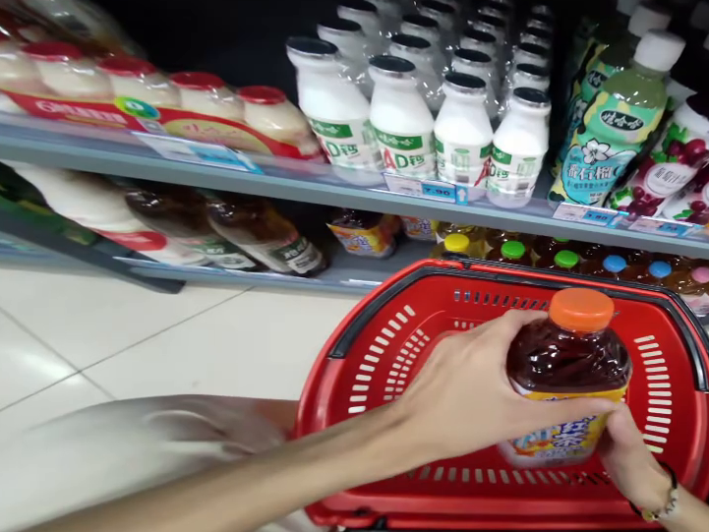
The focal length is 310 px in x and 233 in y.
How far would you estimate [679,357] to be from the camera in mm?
291

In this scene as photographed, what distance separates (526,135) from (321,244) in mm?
538

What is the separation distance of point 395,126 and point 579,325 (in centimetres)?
25.5

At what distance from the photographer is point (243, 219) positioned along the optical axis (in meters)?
0.602

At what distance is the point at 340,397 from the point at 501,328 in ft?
0.956

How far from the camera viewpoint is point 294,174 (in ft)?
1.318

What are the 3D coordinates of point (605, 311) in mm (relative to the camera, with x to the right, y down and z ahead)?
(133, 36, 147)

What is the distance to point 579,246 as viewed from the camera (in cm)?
49.1

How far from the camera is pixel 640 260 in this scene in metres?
0.442

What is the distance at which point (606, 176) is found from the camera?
0.232 metres

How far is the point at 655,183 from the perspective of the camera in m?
0.214

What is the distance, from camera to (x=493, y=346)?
185 millimetres

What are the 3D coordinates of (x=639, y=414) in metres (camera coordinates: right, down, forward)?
(0.402, 0.325, 0.357)

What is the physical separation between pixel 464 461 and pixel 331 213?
54.7cm

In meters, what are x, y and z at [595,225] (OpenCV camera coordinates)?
(0.242, -0.065, 0.289)

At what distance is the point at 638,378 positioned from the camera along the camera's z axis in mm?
376
